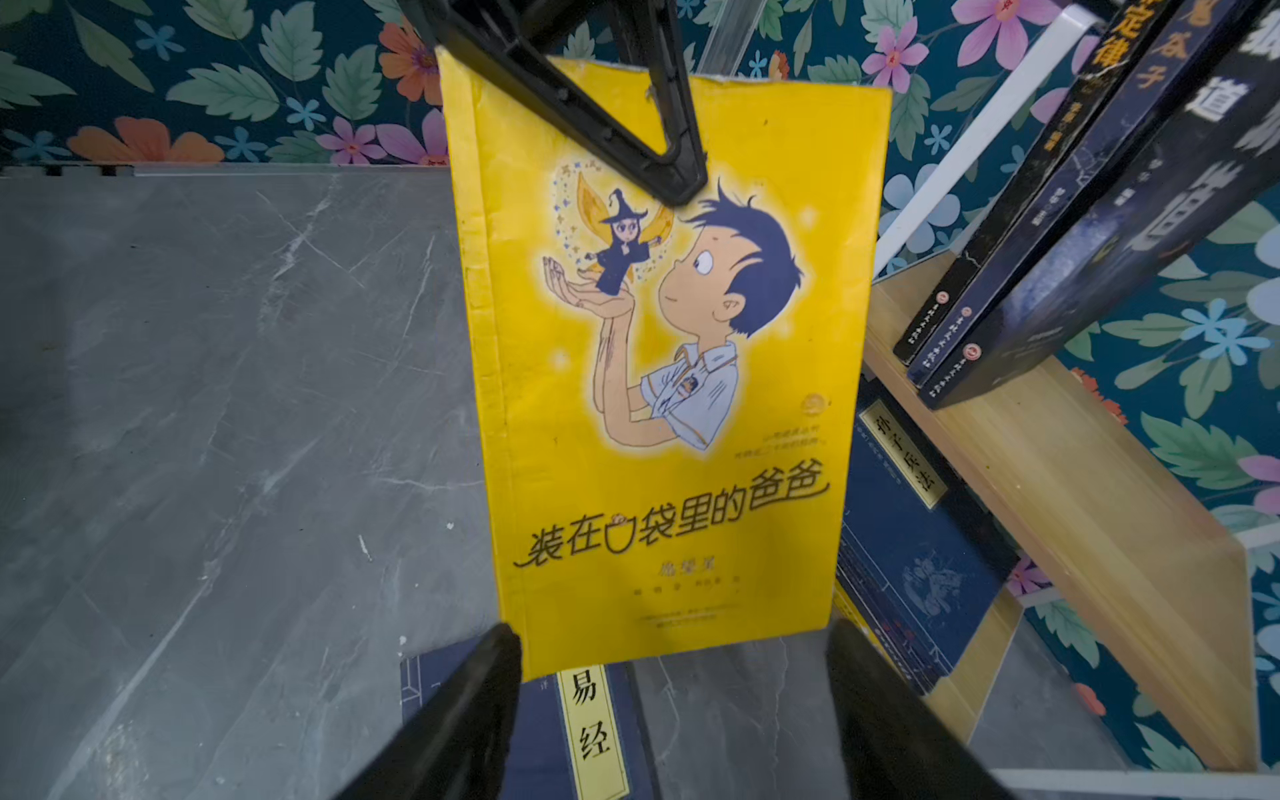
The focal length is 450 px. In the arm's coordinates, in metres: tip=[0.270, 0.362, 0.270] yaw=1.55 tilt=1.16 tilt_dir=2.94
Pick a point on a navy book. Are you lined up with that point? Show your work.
Navy book: at (580, 743)
Going straight down, the gripper lands at: (511, 718)
Gap right in the picture ≈ 0.042 m
Gap up in the picture ≈ -0.011 m
Picture right, in the arm's axes = (cos(yaw), sin(yaw)) = (cos(1.55), sin(1.55)) = (0.021, 1.000)
Picture up, in the arm's axes = (-sin(yaw), cos(yaw)) = (-1.000, 0.021)
Move = gap right * picture right + gap up * picture up = 0.042 * (0.021, 1.000) + (-0.011) * (-1.000, 0.021) = (0.012, 0.042) m
Goal = tip + move = (0.270, 0.362) + (0.012, 0.042) = (0.282, 0.404) m
Distance to move = sqrt(0.012^2 + 0.042^2) = 0.044 m
Lined up (within 0.02 m)? 0.044 >= 0.02, so no
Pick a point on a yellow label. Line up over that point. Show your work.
Yellow label: at (584, 685)
Going straight down, the gripper lands at: (511, 718)
Gap right in the picture ≈ 0.042 m
Gap up in the picture ≈ 0.017 m
Picture right, in the arm's axes = (cos(yaw), sin(yaw)) = (cos(1.55), sin(1.55)) = (0.021, 1.000)
Picture up, in the arm's axes = (-sin(yaw), cos(yaw)) = (-1.000, 0.021)
Move = gap right * picture right + gap up * picture up = 0.042 * (0.021, 1.000) + 0.017 * (-1.000, 0.021) = (-0.016, 0.042) m
Goal = tip + move = (0.270, 0.362) + (-0.016, 0.042) = (0.254, 0.404) m
Distance to move = sqrt((-0.016)^2 + 0.042^2) = 0.045 m
Already lined up (within 0.02 m)? 0.045 >= 0.02, so no
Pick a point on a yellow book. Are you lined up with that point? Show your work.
Yellow book: at (669, 329)
Going straight down, the gripper lands at: (511, 718)
Gap right in the picture ≈ 0.006 m
Gap up in the picture ≈ 0.097 m
Picture right, in the arm's axes = (cos(yaw), sin(yaw)) = (cos(1.55), sin(1.55)) = (0.021, 1.000)
Picture up, in the arm's axes = (-sin(yaw), cos(yaw)) = (-1.000, 0.021)
Move = gap right * picture right + gap up * picture up = 0.006 * (0.021, 1.000) + 0.097 * (-1.000, 0.021) = (-0.097, 0.008) m
Goal = tip + move = (0.270, 0.362) + (-0.097, 0.008) = (0.173, 0.370) m
Distance to move = sqrt((-0.097)^2 + 0.008^2) = 0.097 m
Lined up (within 0.02 m)? 0.097 >= 0.02, so no
